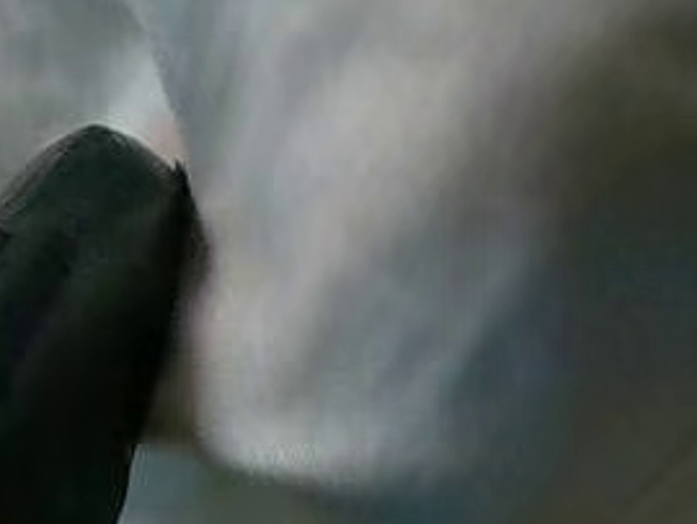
Prompt: What's the camera depth reading for the surface at (65,187) in mm? Just the number.
Response: 83

Prompt: Now find how far the surface at (65,187) is from the surface at (605,342). Report lengths in mm. Just the number.
Response: 42

Prompt: Where along the depth axis is the surface at (365,109), counting from the camera in mm? Just the number.
Response: 70

Prompt: What distance is the surface at (458,24) from the camera at in mm? Just the number.
Response: 64

Prompt: From the camera, how far is the surface at (592,153) in mm? Just the number.
Response: 66

Prompt: i need the depth for the surface at (385,50)
Report lengths in mm. Just the number.
Response: 68

Prompt: Distance of the surface at (543,76) from the lens in mm? Just the number.
Response: 63

